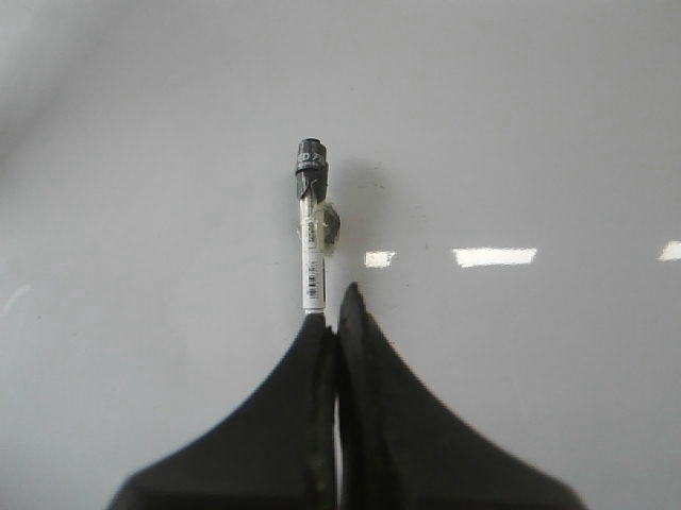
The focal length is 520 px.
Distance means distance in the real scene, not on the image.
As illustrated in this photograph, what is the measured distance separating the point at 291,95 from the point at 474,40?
14.0cm

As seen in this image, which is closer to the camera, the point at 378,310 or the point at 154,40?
the point at 378,310

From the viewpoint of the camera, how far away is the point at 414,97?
37.8cm

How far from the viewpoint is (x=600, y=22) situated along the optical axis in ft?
1.270

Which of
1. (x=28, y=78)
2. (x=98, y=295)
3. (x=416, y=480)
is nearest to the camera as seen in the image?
(x=416, y=480)

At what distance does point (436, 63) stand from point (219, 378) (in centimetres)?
26.9

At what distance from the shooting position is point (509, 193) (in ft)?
1.205

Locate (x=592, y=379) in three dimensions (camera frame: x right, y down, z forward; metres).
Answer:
(0.166, 0.098, 0.349)

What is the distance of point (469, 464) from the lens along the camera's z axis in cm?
6.1

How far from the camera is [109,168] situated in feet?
1.204

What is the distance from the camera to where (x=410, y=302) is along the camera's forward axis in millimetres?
355

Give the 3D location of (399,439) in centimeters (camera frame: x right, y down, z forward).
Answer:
(0.7, 2.6, 6.6)

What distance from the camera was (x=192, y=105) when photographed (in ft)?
1.230

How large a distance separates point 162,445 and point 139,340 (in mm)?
69

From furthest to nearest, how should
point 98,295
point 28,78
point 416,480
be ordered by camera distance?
point 28,78 > point 98,295 > point 416,480

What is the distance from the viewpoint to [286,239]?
36.1 centimetres

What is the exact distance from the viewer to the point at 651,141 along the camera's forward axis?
373 millimetres

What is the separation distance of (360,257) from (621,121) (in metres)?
0.211

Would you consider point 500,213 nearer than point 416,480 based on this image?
No

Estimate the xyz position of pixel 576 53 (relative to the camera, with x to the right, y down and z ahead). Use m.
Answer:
(0.171, -0.130, 0.384)

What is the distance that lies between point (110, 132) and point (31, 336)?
5.81 inches
